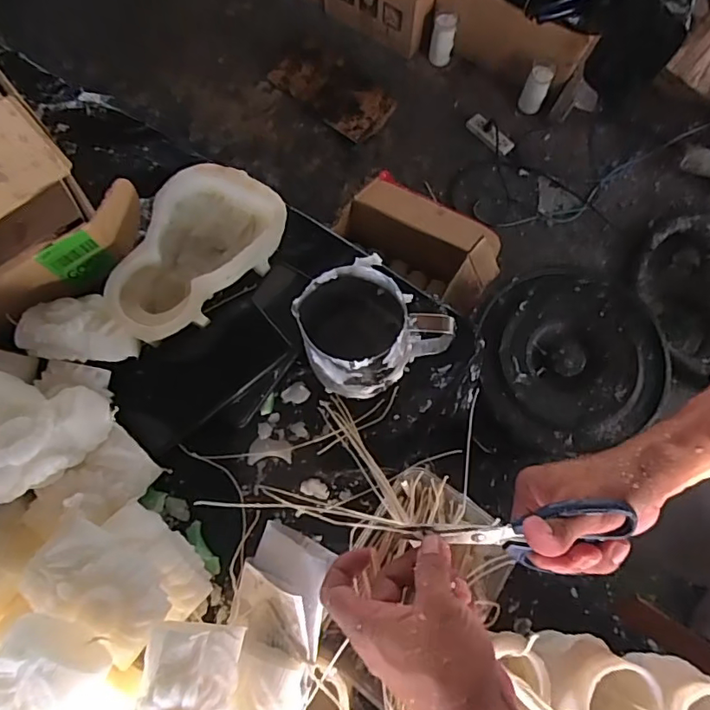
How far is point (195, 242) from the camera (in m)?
0.473
